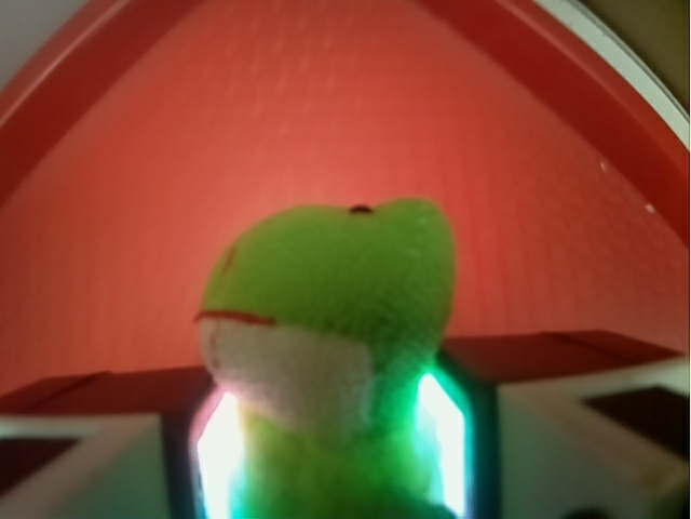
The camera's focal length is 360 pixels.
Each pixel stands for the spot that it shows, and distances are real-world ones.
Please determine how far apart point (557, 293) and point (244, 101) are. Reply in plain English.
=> Around 125 mm.
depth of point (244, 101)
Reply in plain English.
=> Its depth is about 119 mm.
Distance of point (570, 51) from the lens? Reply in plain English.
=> Around 107 mm.
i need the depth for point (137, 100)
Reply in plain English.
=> About 118 mm.
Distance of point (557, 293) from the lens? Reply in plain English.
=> I'd say 118 mm.
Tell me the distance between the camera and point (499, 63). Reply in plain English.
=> I'd say 124 mm.
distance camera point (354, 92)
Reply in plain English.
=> Approximately 121 mm.
